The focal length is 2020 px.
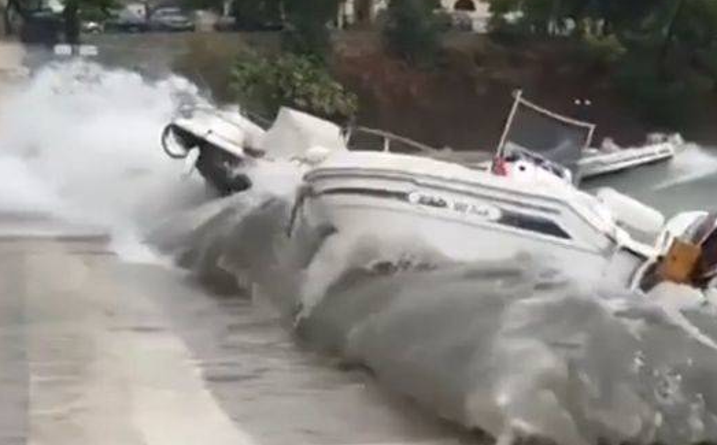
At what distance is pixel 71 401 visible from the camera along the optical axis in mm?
11188

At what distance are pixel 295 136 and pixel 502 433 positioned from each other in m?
15.8

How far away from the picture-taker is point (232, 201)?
2277 cm

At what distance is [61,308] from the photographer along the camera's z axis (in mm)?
15463

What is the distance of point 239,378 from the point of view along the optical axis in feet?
40.4

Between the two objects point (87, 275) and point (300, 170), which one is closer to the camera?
point (87, 275)

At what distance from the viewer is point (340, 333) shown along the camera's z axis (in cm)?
1365

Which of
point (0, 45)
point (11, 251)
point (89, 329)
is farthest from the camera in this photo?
point (0, 45)

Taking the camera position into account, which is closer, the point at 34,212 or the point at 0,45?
the point at 34,212

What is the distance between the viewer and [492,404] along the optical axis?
10.5m

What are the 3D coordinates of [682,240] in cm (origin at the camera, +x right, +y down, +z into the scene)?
(225, 12, 1399)

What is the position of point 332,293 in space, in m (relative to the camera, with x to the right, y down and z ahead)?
(-0.20, 0.53, 15.14)

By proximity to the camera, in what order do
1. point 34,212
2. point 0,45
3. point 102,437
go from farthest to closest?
point 0,45
point 34,212
point 102,437

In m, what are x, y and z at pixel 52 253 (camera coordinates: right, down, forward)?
(-3.09, 0.32, 20.44)

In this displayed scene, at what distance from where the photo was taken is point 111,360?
1264 centimetres

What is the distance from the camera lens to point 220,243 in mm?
19932

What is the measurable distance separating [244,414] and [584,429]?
1.93 m

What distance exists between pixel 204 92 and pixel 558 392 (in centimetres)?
6398

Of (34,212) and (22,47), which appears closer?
(34,212)

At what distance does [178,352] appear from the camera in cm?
1324

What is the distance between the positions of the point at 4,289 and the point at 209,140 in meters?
10.2

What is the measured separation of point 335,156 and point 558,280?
3.36 metres

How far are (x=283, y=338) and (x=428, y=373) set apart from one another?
2875 mm
